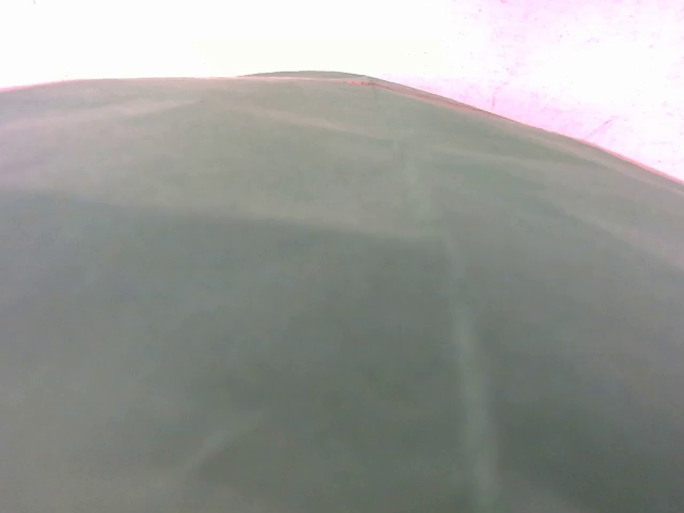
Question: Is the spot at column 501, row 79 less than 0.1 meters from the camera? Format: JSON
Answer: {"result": false}

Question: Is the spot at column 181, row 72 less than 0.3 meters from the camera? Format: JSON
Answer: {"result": true}

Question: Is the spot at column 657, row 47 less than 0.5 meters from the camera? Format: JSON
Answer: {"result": true}

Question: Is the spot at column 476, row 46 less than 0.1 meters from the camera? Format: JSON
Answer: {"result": false}

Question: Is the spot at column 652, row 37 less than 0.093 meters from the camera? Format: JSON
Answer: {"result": false}

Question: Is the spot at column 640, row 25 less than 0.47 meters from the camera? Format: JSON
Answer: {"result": true}

